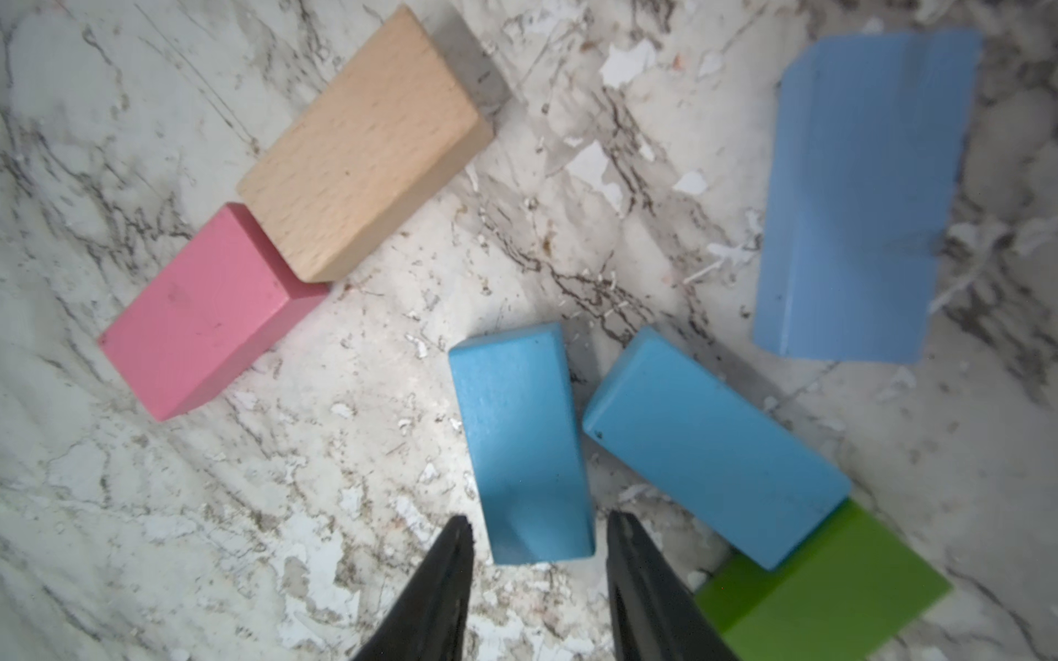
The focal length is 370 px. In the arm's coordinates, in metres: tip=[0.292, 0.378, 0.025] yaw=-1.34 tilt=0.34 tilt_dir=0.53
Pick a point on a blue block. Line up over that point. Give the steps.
Blue block: pixel (525, 440)
Spot straight below the gripper: (535, 531)
Gap right in the image: about -0.003 m
Gap up in the image: about 0.024 m
Image right, in the arm's axes = (cos(yaw), sin(yaw)) = (cos(-1.34), sin(-1.34)) = (0.229, -0.973)
Image up, in the arm's axes = (-sin(yaw), cos(yaw)) = (0.973, 0.229)
Move = gap right * image right + gap up * image up = -0.003 * (0.229, -0.973) + 0.024 * (0.973, 0.229) = (0.023, 0.008) m
New position = tip + move = (0.292, 0.378) + (0.023, 0.008) = (0.315, 0.386) m
Length of the move = sqrt(0.023^2 + 0.008^2) = 0.024 m
Already lined up (within 0.02 m)? 0.024 >= 0.02, so no
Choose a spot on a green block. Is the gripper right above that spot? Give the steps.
Green block: pixel (824, 583)
Spot straight below the gripper: (535, 531)
Gap right in the image: about 0.070 m
Gap up in the image: about -0.005 m
Image right, in the arm's axes = (cos(yaw), sin(yaw)) = (cos(-1.34), sin(-1.34)) = (0.229, -0.973)
Image up, in the arm's axes = (-sin(yaw), cos(yaw)) = (0.973, 0.229)
Move = gap right * image right + gap up * image up = 0.070 * (0.229, -0.973) + (-0.005) * (0.973, 0.229) = (0.011, -0.069) m
New position = tip + move = (0.292, 0.378) + (0.011, -0.069) = (0.303, 0.309) m
Length of the move = sqrt(0.011^2 + (-0.069)^2) = 0.070 m
Lined up (within 0.02 m)? 0.070 >= 0.02, so no
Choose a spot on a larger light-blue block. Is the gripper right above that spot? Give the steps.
Larger light-blue block: pixel (859, 195)
Spot straight below the gripper: (535, 531)
Gap right in the image: about 0.067 m
Gap up in the image: about 0.079 m
Image right, in the arm's axes = (cos(yaw), sin(yaw)) = (cos(-1.34), sin(-1.34)) = (0.229, -0.973)
Image up, in the arm's axes = (-sin(yaw), cos(yaw)) = (0.973, 0.229)
Move = gap right * image right + gap up * image up = 0.067 * (0.229, -0.973) + 0.079 * (0.973, 0.229) = (0.092, -0.047) m
New position = tip + move = (0.292, 0.378) + (0.092, -0.047) = (0.384, 0.331) m
Length of the move = sqrt(0.092^2 + (-0.047)^2) = 0.103 m
Lined up (within 0.02 m)? 0.103 >= 0.02, so no
